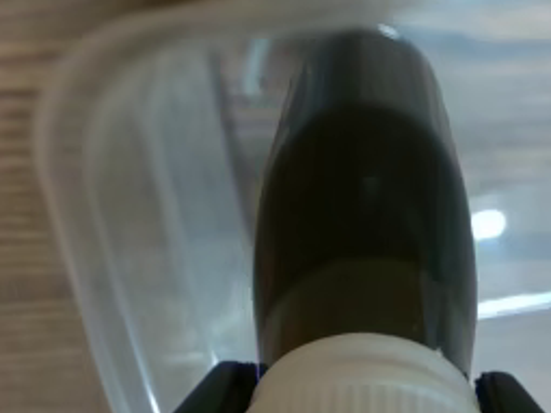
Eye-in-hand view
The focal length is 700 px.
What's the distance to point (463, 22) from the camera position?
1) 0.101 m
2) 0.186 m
2
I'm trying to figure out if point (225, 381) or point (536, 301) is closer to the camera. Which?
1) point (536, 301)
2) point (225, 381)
2
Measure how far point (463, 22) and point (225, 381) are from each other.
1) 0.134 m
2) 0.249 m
1
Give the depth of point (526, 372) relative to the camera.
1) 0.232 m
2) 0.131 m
1
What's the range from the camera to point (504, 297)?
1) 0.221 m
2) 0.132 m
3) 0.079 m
1
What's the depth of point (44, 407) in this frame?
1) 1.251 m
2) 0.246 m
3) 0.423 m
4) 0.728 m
2
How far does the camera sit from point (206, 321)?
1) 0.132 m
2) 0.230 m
2
